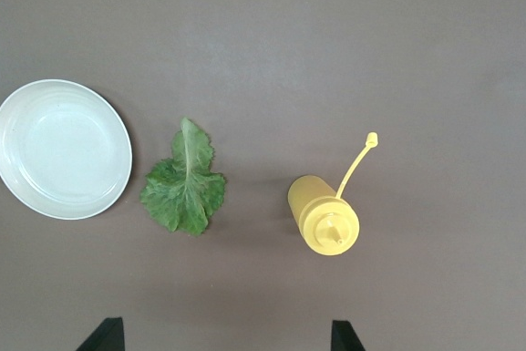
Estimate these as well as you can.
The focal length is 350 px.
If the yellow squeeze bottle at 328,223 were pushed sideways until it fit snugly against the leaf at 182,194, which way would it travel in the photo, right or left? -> left
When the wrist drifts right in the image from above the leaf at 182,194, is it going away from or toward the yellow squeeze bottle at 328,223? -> toward
